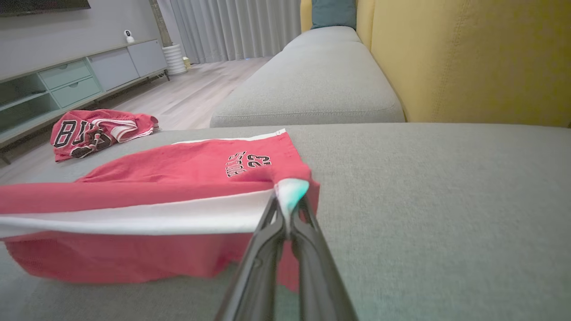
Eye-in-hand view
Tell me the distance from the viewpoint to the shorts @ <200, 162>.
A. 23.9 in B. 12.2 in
B.
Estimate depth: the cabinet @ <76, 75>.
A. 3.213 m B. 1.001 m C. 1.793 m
C.
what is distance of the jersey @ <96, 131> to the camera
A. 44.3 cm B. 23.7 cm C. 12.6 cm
A.
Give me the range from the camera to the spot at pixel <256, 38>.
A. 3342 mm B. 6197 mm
A.
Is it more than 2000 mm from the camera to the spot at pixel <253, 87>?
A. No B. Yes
A.
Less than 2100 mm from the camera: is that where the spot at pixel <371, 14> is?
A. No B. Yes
B.
